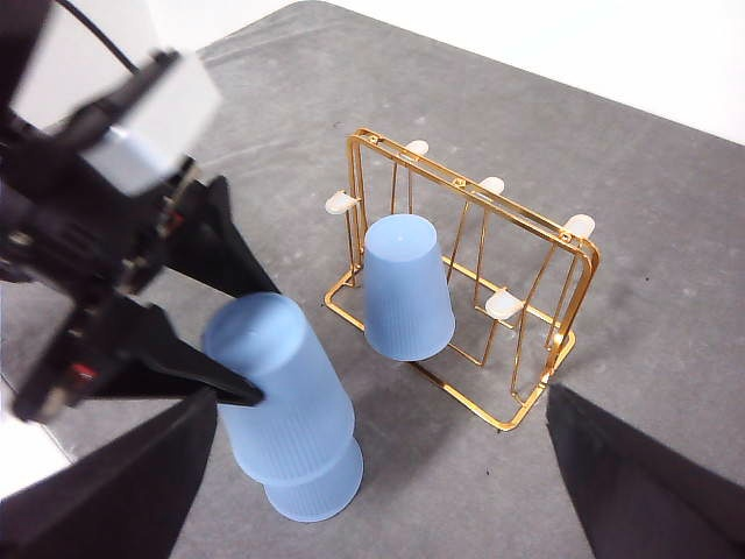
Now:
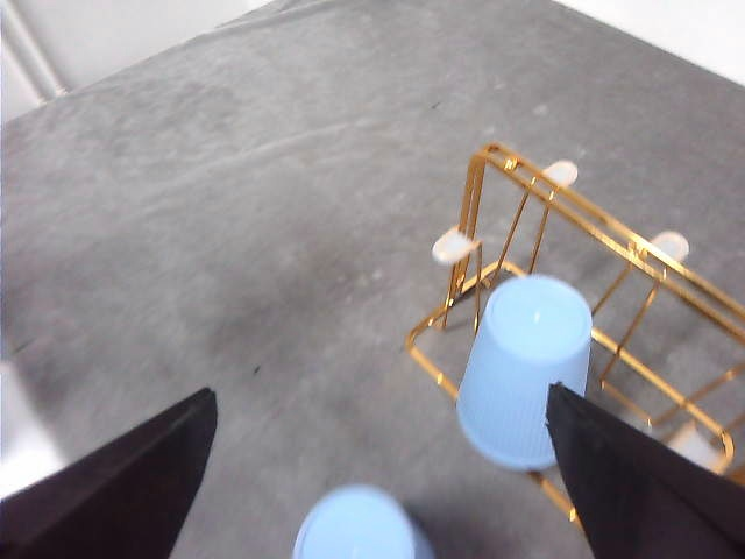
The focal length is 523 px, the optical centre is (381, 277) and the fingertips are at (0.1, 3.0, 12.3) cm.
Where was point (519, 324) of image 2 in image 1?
[388, 242]
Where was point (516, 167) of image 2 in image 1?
[379, 141]
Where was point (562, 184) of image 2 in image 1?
[418, 154]
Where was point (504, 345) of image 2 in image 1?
[378, 255]
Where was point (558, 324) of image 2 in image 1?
[413, 237]
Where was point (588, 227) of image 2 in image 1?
[430, 174]
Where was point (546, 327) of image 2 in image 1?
[405, 242]
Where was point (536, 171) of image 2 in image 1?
[398, 146]
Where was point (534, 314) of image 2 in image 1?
[398, 237]
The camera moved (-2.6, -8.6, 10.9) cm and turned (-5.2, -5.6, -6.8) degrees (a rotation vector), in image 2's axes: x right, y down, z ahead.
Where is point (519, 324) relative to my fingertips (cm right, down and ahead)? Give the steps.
In image 1: (388, 242)
Lens distortion: small
Corrected for the turn = (388, 242) rotated by (5.2, 5.6, 6.8) degrees = (447, 198)
Parallax in y = 198 - 324 = -126 px
Pixels from centre = 198 - 277 = -79 px
Depth = (focal length × move down - pixels from centre × move ahead) / parallax = (523 × (-8.6) - (-79) × 10.9) / (-126) = (-4497.8 - (-861.1)) / (-126) = -3636.7 / (-126) = 28.9 cm
Right of the camera = (x - centre x) × depth / focal length = (519 - 381) × 28.9 / 523 = 7.6 cm
Down from the camera = (y - centre y) × depth / focal length = (324 - 277) × 28.9 / 523 = 2.6 cm
Offset = (right, down, depth) - fingertips = (7.6, 2.6, 28.9) - (0.1, 3.0, 12.3) = (7.5, -0.4, 16.6) cm
Would closing now pinch that exact spot? no
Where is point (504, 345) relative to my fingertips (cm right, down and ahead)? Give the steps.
In image 1: (378, 255)
Lens distortion: small
Corrected for the turn = (378, 255) rotated by (5.2, 5.6, 6.8) degrees = (435, 210)
Parallax in y = 210 - 345 = -135 px
Pixels from centre = 210 - 277 = -67 px
Depth = (focal length × move down - pixels from centre × move ahead) / parallax = (523 × (-8.6) - (-67) × 10.9) / (-135) = (-4497.8 - (-730.3)) / (-135) = -3767.5 / (-135) = 27.9 cm
Right of the camera = (x - centre x) × depth / focal length = (504 - 381) × 27.9 / 523 = 6.6 cm
Down from the camera = (y - centre y) × depth / focal length = (345 - 277) × 27.9 / 523 = 3.6 cm
Offset = (right, down, depth) - fingertips = (6.6, 3.6, 27.9) - (0.1, 3.0, 12.3) = (6.5, 0.6, 15.6) cm
Would closing now pinch that exact spot? no
